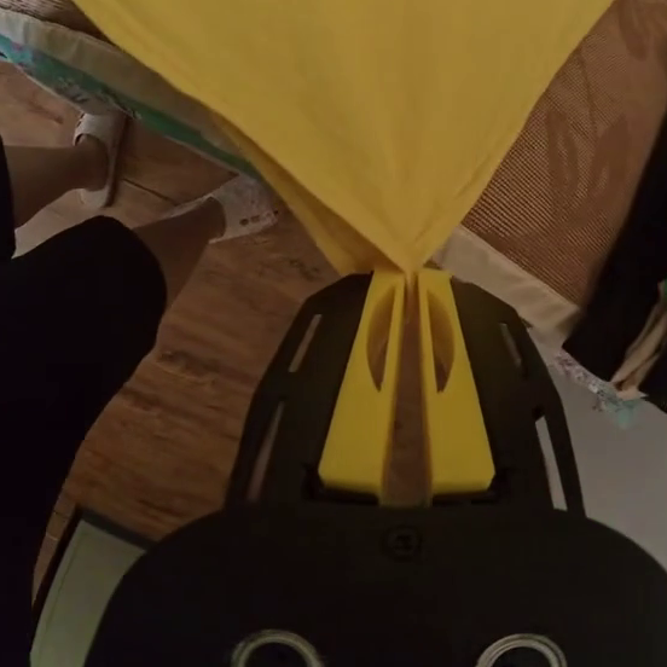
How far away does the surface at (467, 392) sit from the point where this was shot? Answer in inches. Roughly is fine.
3 in
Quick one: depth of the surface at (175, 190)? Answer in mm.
776 mm
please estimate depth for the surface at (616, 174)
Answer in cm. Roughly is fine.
20 cm
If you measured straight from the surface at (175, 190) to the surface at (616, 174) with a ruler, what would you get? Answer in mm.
903 mm
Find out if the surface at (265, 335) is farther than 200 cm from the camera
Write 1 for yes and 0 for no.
0
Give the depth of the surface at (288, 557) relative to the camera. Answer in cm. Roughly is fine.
5 cm
